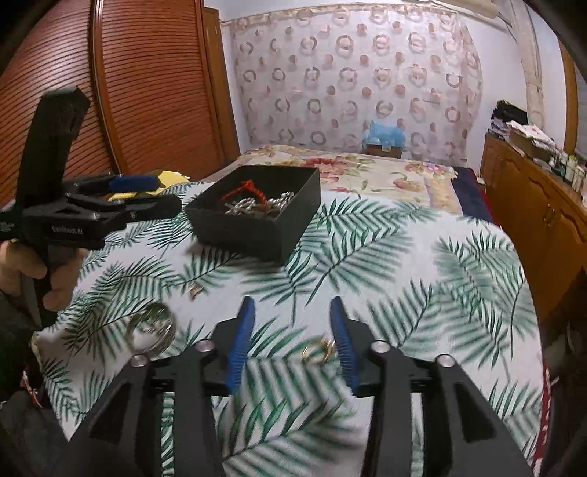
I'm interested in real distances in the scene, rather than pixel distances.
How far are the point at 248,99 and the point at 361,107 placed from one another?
1124 mm

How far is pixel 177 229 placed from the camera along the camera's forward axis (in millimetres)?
319

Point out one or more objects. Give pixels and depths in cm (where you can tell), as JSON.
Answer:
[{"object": "slatted wardrobe door", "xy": [146, 91], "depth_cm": 70.3}, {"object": "bangle", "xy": [152, 326]}, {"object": "gold ring", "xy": [319, 350]}, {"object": "black box", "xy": [256, 228], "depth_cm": 21.4}]

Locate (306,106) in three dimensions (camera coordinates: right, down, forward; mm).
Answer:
(131, -1317, 1817)

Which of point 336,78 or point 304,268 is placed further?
point 336,78

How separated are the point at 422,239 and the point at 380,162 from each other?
3.653 feet

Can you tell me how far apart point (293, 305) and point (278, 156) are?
1.297 meters

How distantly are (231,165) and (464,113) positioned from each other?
1947 mm

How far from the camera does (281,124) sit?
2.013 m

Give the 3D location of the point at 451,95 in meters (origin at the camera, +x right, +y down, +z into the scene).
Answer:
(1.339, -1.273, 1.210)

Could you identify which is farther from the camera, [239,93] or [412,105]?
[239,93]

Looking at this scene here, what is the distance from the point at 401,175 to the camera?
1.045 meters

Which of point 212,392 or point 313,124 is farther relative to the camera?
point 313,124

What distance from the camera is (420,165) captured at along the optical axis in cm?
111.5

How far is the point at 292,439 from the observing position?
0.109 meters

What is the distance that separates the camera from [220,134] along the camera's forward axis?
1294mm

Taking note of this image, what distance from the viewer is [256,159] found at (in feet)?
4.265

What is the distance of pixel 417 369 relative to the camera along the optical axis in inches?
2.56
